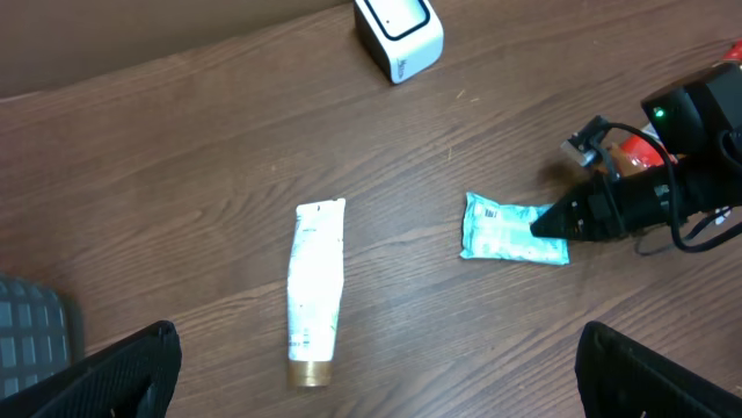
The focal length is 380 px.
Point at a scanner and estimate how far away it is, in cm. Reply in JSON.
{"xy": [398, 33], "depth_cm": 49.7}
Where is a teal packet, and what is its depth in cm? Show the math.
Position in the image: (508, 228)
Endpoints: (514, 260), (518, 204)
Span in pixels = √((518 - 514)² + (260 - 204)²) = 56 px
Real span ≈ 7.3 cm
Depth = focal length × real span / span in pixels = 380 × 7.3 / 56 = 49.5 cm
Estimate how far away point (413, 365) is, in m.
0.445
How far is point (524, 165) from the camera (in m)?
0.515
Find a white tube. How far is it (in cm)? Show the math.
Position in the image: (315, 289)
Endpoints: (313, 386), (316, 202)
Span in pixels = √((316 - 313)² + (386 - 202)²) = 184 px
Real span ≈ 21.6 cm
Depth = focal length × real span / span in pixels = 380 × 21.6 / 184 = 44.6 cm
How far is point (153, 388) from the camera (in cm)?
8.4
